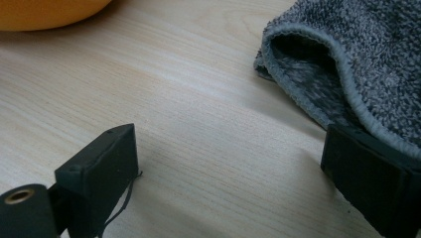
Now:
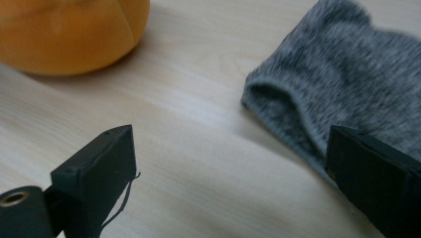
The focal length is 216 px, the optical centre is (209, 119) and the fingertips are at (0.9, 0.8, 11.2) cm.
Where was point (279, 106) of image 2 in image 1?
[306, 69]
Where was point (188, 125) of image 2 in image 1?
[185, 96]
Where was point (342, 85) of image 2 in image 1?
[389, 42]
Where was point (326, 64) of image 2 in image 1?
[365, 17]
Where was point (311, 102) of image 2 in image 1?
[355, 60]
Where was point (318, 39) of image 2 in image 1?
out of view
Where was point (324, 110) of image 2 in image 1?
[366, 74]
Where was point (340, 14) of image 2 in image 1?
out of view
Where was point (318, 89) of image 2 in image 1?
[357, 47]
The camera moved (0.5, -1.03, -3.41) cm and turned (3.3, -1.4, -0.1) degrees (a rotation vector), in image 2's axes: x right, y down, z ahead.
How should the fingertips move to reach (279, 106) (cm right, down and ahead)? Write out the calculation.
Match in image 1: (306, 69)
Lens distortion: small
Without the rotation = (306, 69) rotated by (-3.3, 1.4, 0.1) degrees = (311, 82)
Parallax in x = 311 - 279 = 32 px
Pixels from centre = 311 - 209 = 102 px
Depth = (focal length · move right - pixels from centre · move ahead) / parallax = (216 · 0.5 - 102 · (-3.41)) / 32 = (108 - (-347.82)) / 32 = 455.82 / 32 = 14.2 cm
Right of the camera = (x - centre x) · depth / focal length = (279 - 209) · 14.2 / 216 = 4.6 cm
Down from the camera = (y - centre y) · depth / focal length = (106 - 119) · 14.2 / 216 = -0.9 cm
From the fingertips = (right, down, depth) - fingertips = (4.6, -0.9, 14.2) - (0.9, 0.8, 11.2) = (3.7, -1.7, 3.0) cm
If I closed now, would that point be between the fingertips? no
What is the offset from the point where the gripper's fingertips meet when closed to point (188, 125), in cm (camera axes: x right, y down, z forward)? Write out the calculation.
Match in image 1: (185, 96)
Lens distortion: small
Without the rotation = (185, 96) rotated by (-3.3, 1.4, 0.1) degrees = (190, 109)
Parallax in y = 109 - 125 = -16 px
Pixels from centre = 109 - 119 = -10 px
Depth = (focal length · move down - pixels from centre · move ahead) / parallax = (216 · (-1.03) - (-10) · (-3.41)) / (-16) = (-222.48 - 34.1) / (-16) = -256.58 / (-16) = 16.0 cm
Right of the camera = (x - centre x) · depth / focal length = (188 - 209) · 16.0 / 216 = -1.6 cm
Down from the camera = (y - centre y) · depth / focal length = (125 - 119) · 16.0 / 216 = 0.4 cm
From the fingertips = (right, down, depth) - fingertips = (-1.6, 0.4, 16.0) - (0.9, 0.8, 11.2) = (-2.5, -0.4, 4.8) cm
If I closed now, would that point be between the fingertips? no
